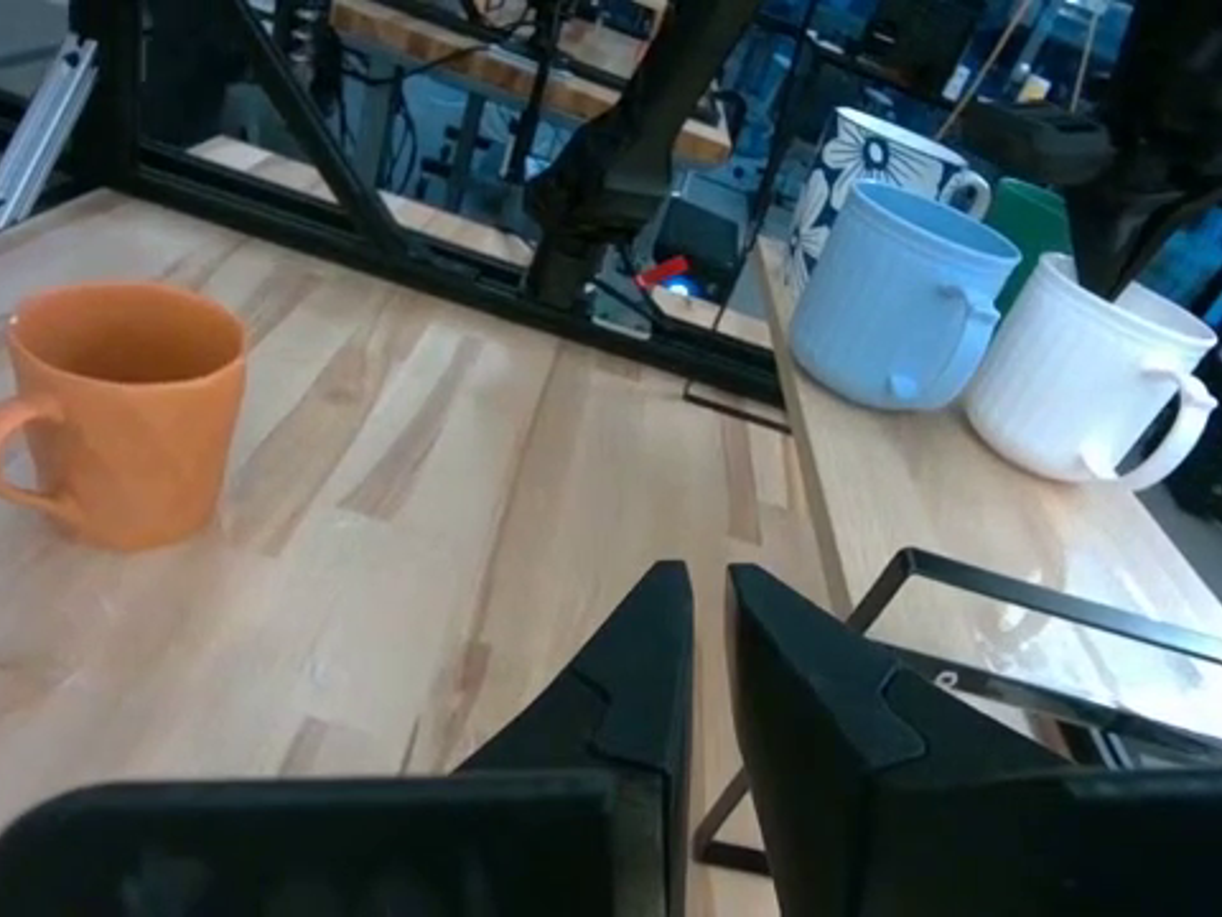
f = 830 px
Q: The handle seen at (16, 411) or the light blue cup seen at (892, 329), farther from camera? Answer in a sentence.
A: Of the pair the handle seen at (16, 411) and the light blue cup seen at (892, 329), the one farther out is the light blue cup.
Q: Can you see whether the white cup seen at (1090, 360) or the dark green cup seen at (1027, 217) is farther from the camera? Answer in a sentence.
A: Of the white cup seen at (1090, 360) and the dark green cup seen at (1027, 217), the more remote from the camera is the dark green cup.
Q: What's the distance to the faceted orange mug seen at (123, 347) from the camera position? Answer in a sentence.
A: Measured from the camera, the faceted orange mug seen at (123, 347) is 37.5 cm away.
Q: Longest visible extent of the faceted orange mug seen at (123, 347)? Answer in a sentence.
A: At full length, the faceted orange mug seen at (123, 347) measures close to 11.5 cm.
